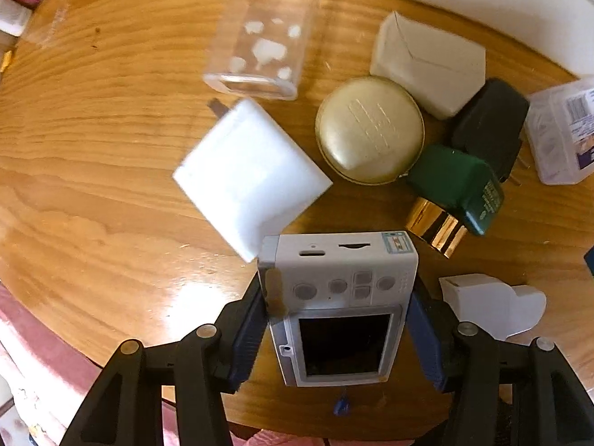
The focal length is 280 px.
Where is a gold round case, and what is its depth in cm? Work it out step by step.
Pixel: (370, 129)
Edge pixels: (333, 91), (407, 170)
Apparent size = √((407 − 333)² + (170 − 91)²) = 108 px
True size ≈ 5.1 cm
Distance = focal length × true size / apparent size = 280 × 5.1 / 108 = 13.2 cm
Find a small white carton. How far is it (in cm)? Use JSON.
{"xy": [487, 301], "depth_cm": 12.6}
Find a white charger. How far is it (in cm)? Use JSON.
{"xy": [250, 170], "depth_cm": 10.9}
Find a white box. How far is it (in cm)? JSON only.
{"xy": [428, 61], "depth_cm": 11.3}
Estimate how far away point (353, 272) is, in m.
0.09
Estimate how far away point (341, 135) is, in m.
0.12
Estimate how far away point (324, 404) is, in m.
0.15
